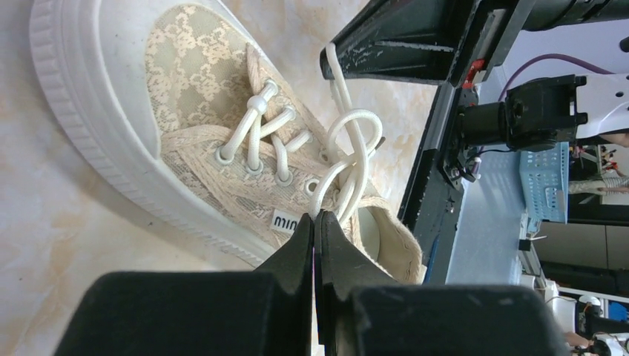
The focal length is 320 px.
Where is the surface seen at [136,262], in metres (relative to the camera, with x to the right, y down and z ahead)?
(-0.095, 0.044, 0.164)

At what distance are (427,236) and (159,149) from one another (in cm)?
36.3

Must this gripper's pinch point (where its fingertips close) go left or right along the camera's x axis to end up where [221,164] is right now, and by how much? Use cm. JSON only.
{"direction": "left", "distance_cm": 4.5}

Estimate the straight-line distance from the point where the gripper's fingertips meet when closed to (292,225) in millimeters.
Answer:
25

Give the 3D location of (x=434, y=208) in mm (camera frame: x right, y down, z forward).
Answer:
(155, 41, 433)

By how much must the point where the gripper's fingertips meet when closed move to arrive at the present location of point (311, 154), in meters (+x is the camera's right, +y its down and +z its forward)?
(-0.004, -0.033, 0.033)

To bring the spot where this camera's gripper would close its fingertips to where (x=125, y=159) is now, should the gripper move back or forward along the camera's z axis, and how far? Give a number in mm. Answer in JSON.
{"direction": "back", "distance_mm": 19}

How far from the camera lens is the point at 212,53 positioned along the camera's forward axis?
0.502 ft

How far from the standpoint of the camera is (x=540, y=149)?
16.37 inches

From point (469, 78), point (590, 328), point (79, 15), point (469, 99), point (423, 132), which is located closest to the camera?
point (79, 15)

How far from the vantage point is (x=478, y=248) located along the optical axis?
0.566m

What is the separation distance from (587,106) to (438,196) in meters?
0.197

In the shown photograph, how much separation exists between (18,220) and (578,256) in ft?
16.561

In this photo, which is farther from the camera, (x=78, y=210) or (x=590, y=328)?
(x=590, y=328)

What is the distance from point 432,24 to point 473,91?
409 millimetres

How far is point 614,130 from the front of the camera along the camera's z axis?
14.47 inches

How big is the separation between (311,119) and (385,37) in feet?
0.216

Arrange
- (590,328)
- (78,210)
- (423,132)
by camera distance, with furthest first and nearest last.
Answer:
(590,328), (423,132), (78,210)

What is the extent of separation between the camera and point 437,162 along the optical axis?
44.3 centimetres

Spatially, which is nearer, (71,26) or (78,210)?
(71,26)

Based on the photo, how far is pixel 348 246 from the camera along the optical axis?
0.102 m

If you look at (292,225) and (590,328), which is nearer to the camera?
(292,225)

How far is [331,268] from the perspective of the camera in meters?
0.084

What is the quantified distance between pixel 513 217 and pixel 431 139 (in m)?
0.474

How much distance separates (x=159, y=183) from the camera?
0.136 metres

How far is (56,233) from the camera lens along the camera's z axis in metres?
0.140

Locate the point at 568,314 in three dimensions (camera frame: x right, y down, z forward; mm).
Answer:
(677, 370, 862)
